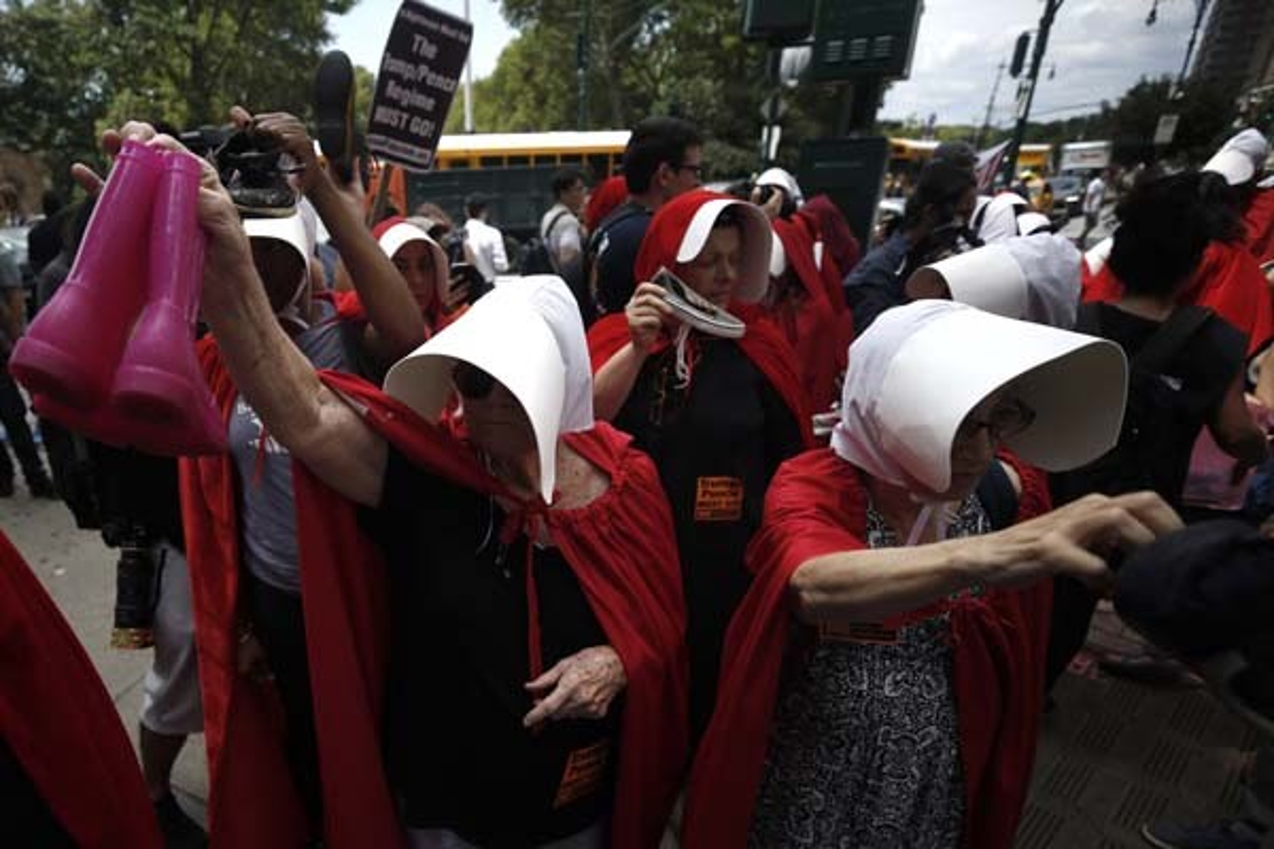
[request] I'd like to know which is nearer the camera: the eyeglasses at column 1001, row 421 or the backpack at column 1147, row 417.
[reply] eyeglasses
[request] How much is the width of the backpack at column 1147, row 417? [m] Leave out the unit.
[reply] 0.33
[request] I need the width of the woman in red cloak at column 703, row 404. [m] Leave out the unit.
[reply] 0.39
[request] How much length does the pink plastic object at column 170, row 327 have? [m] Leave out the unit.
[reply] 0.28
[request] If you measured from the camera, would the pink plastic object at column 170, row 327 or the woman in red cloak at column 703, row 404 be closer?
[reply] pink plastic object
